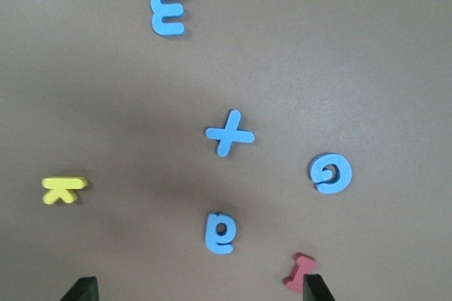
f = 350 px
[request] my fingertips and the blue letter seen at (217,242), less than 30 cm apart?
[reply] yes
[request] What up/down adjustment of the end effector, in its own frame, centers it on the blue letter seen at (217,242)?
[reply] down 2.7 cm
